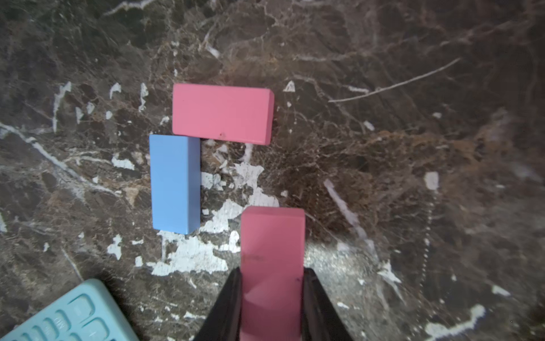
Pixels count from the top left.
Find the true width of the blue block at (174, 152). Answer in centimetres.
Roughly 3.1cm.
The blue block at (174, 152), length end to end, in centimetres?
Roughly 5.9cm.
The calculator at (84, 316) and the blue block at (174, 152): distance, in centimetres?
Roughly 15.9cm.
